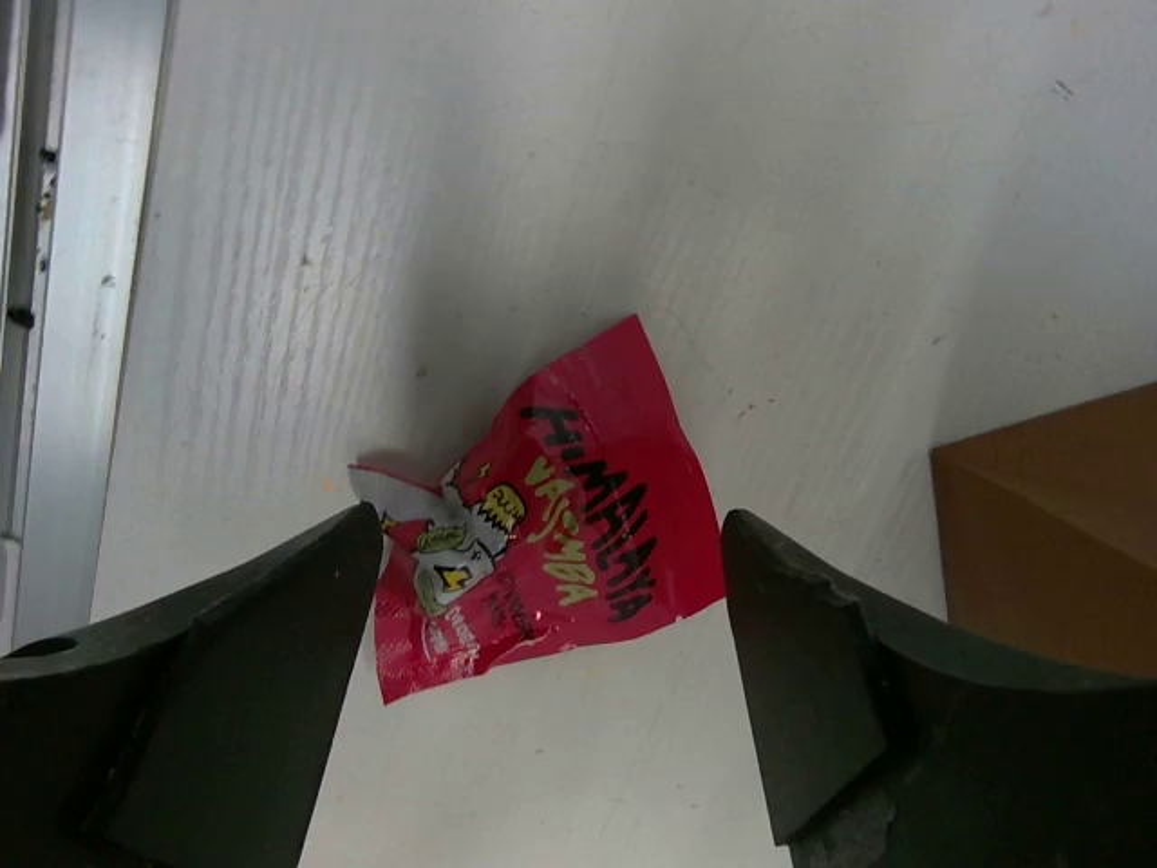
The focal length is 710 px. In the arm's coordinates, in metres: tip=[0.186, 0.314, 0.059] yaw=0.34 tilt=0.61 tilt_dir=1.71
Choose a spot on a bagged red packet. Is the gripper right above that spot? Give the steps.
Bagged red packet: at (568, 537)
Going straight down, the gripper lands at: (541, 492)
Offset right in the picture ≈ 0.007 m
Offset up in the picture ≈ -0.014 m
Picture right, in the arm's axes = (cos(yaw), sin(yaw)) = (cos(0.34), sin(0.34)) = (0.943, 0.333)
Picture up, in the arm's axes = (-sin(yaw), cos(yaw)) = (-0.333, 0.943)
Move = offset right × picture right + offset up × picture up = 0.007 × (0.943, 0.333) + (-0.014) × (-0.333, 0.943) = (0.011, -0.011) m
New position = tip + move = (0.186, 0.314) + (0.011, -0.011) = (0.197, 0.303) m
Distance to move = √(0.011² + (-0.011)²) = 0.016 m
Lined up (within 0.02 m)? 0.016 < 0.02, so yes
